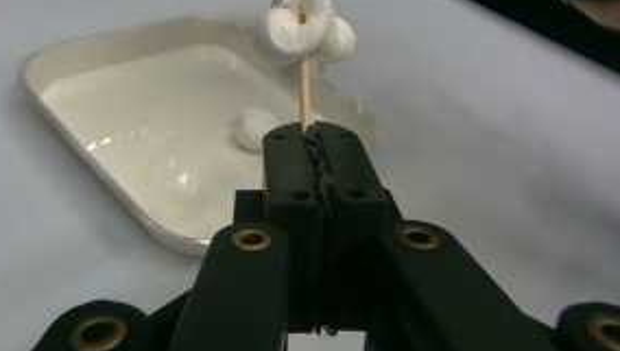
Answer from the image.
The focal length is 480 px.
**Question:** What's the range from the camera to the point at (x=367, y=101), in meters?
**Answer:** 0.325 meters

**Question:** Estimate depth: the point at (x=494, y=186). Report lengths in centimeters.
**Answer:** 29.9 centimeters

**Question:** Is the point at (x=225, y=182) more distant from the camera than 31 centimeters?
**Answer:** Nope

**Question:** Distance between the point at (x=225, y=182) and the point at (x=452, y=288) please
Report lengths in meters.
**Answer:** 0.174 meters

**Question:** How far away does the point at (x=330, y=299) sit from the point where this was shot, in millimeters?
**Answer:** 83 millimeters

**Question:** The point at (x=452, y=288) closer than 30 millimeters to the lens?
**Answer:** Nope

